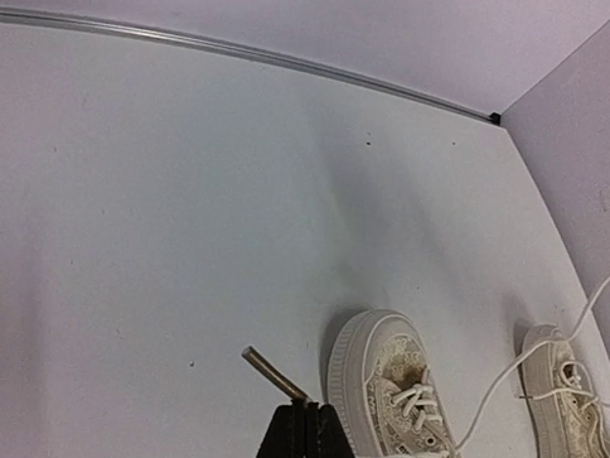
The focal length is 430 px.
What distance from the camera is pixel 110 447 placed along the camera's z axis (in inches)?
10.15

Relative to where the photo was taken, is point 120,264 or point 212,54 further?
point 212,54

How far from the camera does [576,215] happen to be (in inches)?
30.56

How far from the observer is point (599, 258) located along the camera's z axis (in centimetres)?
73.0

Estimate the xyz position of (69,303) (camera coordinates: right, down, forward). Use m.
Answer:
(-0.178, 0.059, 0.291)

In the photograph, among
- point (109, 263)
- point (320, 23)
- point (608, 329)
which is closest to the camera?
point (109, 263)

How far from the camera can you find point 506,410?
0.466 metres

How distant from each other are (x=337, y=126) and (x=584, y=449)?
540 mm

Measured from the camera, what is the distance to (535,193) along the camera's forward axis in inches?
31.71

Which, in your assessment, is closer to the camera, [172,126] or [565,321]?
[172,126]

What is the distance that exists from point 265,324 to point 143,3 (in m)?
0.414

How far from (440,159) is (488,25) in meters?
0.261

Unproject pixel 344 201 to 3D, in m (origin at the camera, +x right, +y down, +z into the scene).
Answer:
(0.046, -0.032, 0.496)

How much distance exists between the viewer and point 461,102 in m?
0.846

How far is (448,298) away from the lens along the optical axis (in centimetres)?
50.8

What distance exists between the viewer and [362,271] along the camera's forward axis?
1.501 feet

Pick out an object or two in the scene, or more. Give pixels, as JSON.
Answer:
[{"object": "metal aglet", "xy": [274, 372]}]

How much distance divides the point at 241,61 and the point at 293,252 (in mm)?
272
